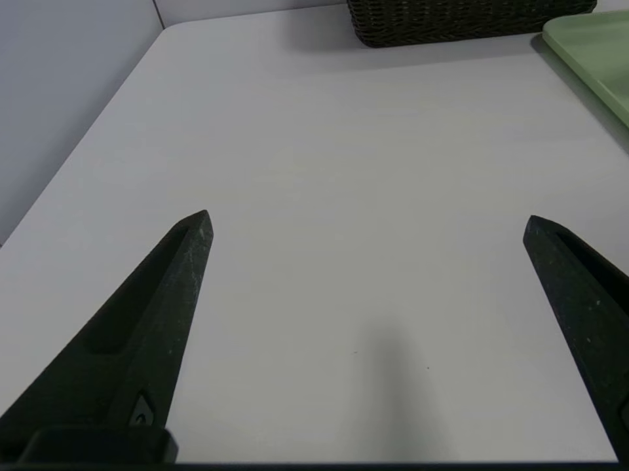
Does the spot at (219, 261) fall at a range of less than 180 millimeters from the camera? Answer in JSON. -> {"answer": false}
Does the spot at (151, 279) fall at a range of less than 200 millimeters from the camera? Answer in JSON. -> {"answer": true}
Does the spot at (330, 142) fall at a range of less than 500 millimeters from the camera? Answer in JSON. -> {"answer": true}
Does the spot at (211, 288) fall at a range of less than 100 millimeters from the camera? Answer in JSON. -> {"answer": false}
